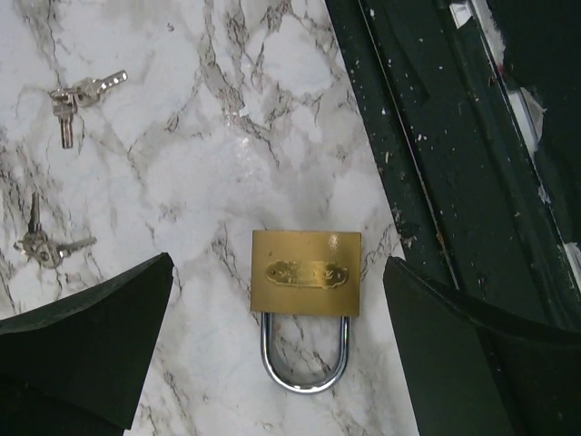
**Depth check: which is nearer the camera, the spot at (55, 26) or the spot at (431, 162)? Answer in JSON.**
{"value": "spot at (431, 162)"}

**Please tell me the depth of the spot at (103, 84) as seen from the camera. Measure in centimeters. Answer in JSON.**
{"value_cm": 25.2}

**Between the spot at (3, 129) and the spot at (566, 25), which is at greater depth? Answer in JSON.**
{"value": "spot at (3, 129)"}

